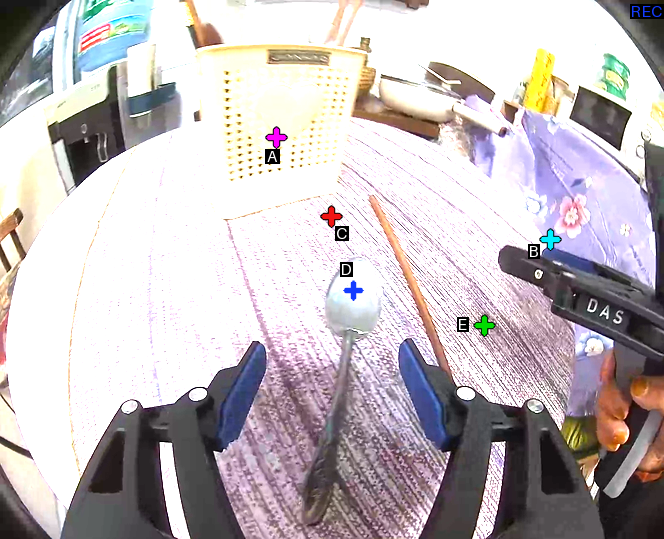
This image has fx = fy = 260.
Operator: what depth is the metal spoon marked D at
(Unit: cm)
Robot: ~15.5 centimetres.
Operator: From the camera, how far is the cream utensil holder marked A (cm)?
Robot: ~18.5 centimetres.
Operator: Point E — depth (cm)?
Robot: ~16.7 centimetres.
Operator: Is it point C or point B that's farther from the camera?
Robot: Point B.
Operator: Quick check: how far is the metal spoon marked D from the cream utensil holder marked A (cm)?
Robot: ~14.1 centimetres.
